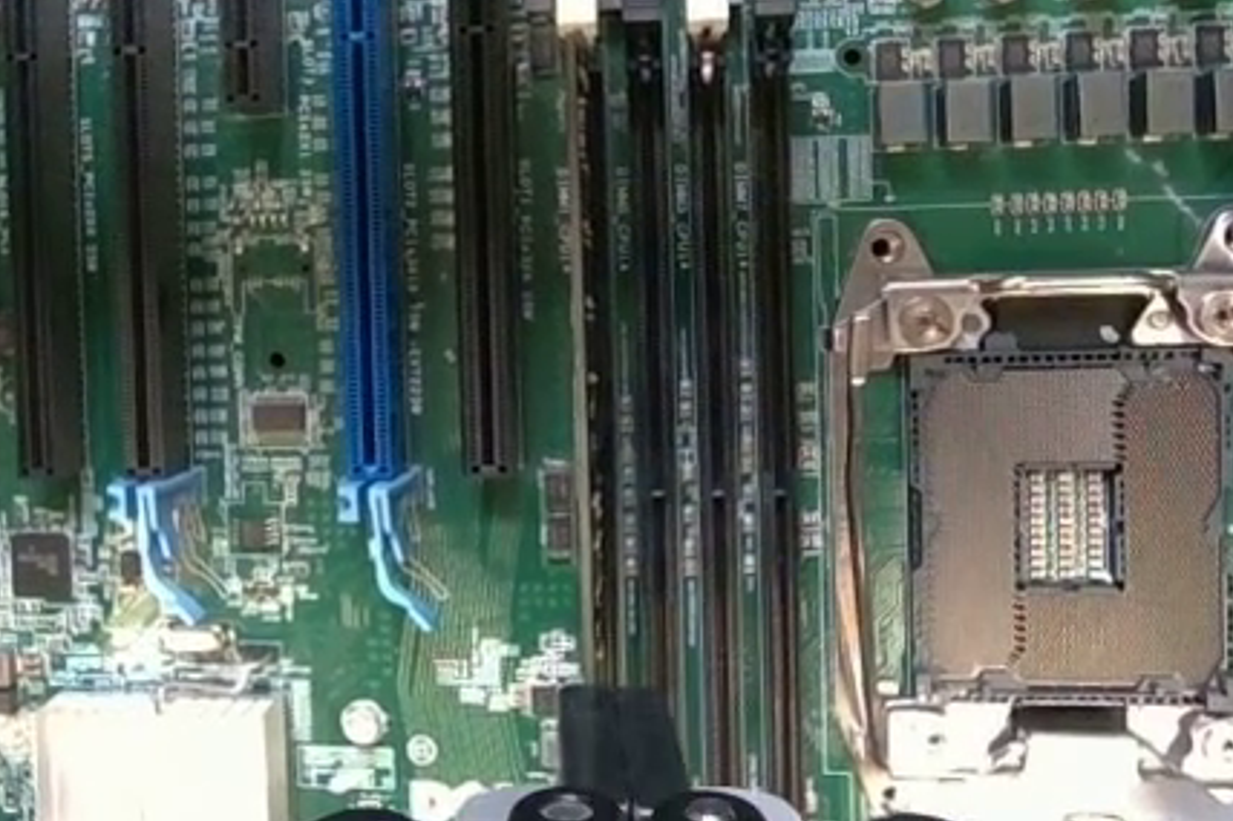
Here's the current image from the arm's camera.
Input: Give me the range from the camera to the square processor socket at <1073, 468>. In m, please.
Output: around 0.187 meters
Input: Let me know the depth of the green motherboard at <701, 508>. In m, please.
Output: around 0.194 meters
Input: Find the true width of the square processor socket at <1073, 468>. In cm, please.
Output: around 4.8 centimeters
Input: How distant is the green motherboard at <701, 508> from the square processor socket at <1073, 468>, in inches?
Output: around 2.4 inches
